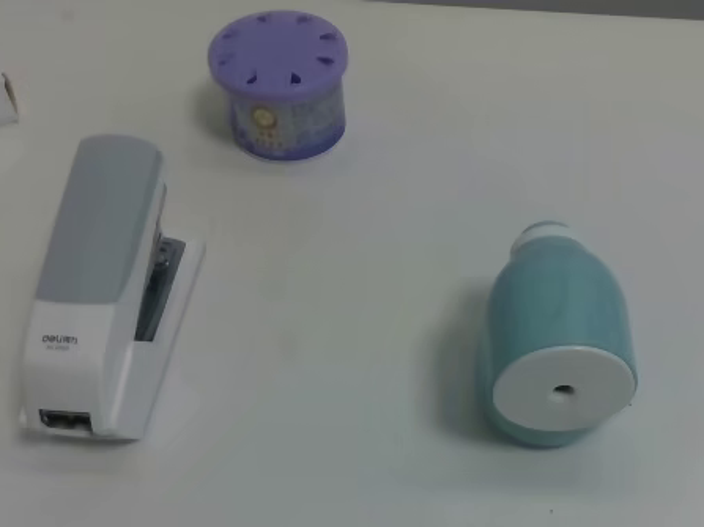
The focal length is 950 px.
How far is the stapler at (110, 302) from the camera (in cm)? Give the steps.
Physical size ≈ 13.4 cm
Opposite edges: (74, 436), (154, 145)
Size in pixels = √((154 − 74)² + (436 − 145)²) = 302 px
Depth = focal length × physical size / size in pixels = 950 × 13.4 / 302 = 42.2 cm
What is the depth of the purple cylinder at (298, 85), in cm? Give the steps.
Physical size ≈ 6.2 cm
Opposite edges: (221, 85), (340, 85)
Size in pixels = 340 − 221 = 119 px
Depth = focal length × physical size / size in pixels = 950 × 6.2 / 119 = 49.5 cm
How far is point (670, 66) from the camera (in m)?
0.605
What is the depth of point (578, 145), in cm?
56.0
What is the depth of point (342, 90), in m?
0.530
